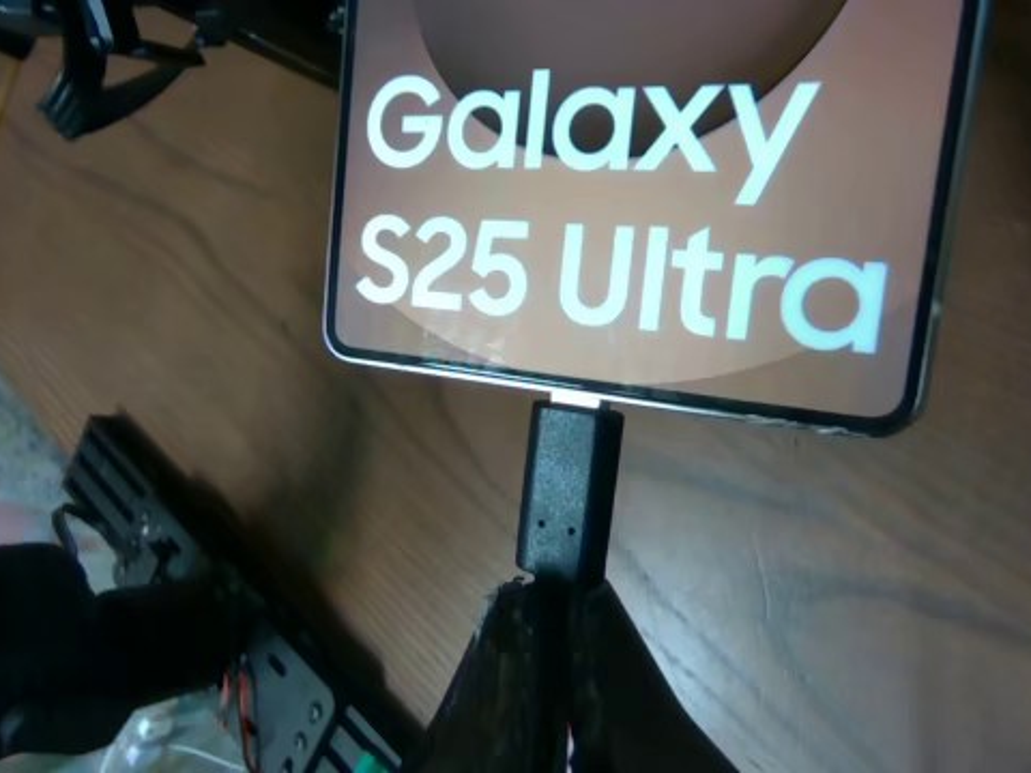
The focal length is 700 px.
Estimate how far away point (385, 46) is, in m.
0.088
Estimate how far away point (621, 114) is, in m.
0.078
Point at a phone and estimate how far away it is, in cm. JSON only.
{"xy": [636, 205], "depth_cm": 7.8}
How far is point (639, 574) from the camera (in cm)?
31.0
